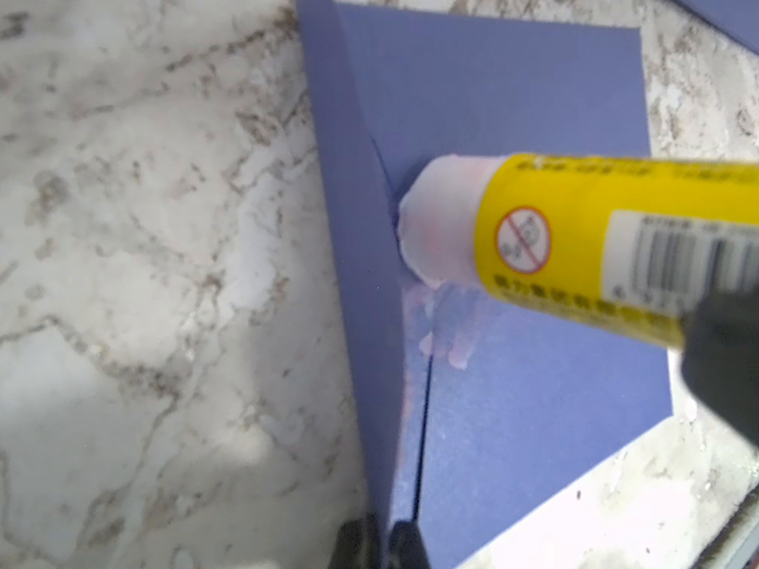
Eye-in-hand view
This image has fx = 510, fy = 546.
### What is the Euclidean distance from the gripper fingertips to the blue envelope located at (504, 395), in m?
0.043 metres

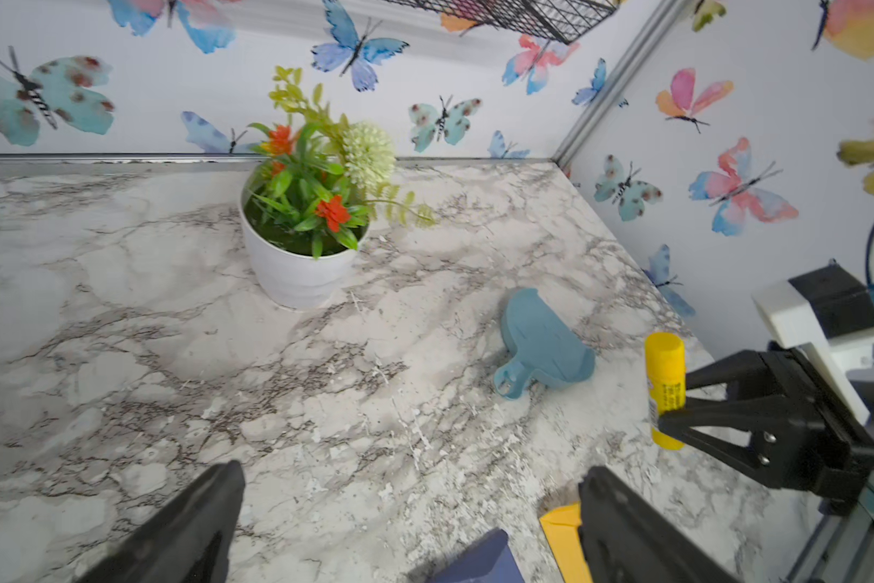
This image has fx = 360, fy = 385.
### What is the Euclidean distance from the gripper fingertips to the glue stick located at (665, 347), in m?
0.254 metres

